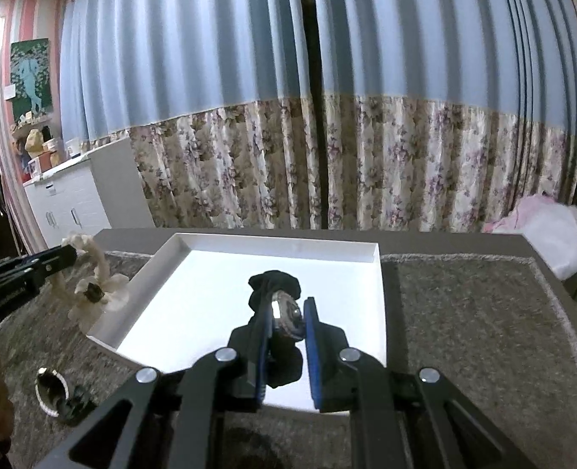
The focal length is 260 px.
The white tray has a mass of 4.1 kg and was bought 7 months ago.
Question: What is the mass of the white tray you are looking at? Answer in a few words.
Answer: 4.1 kg

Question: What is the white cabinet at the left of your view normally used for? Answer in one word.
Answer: Storage

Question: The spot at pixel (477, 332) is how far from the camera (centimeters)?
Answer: Around 23.6 cm.

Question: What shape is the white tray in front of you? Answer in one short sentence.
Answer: The white tray is rectangular.

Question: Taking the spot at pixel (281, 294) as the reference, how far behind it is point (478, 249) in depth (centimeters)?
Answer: It's 24.8 cm deeper.

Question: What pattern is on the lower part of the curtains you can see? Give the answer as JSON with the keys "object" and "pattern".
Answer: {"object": "lower part of the curtains", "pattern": "floral"}

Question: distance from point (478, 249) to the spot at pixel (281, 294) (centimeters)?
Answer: 41.6 cm

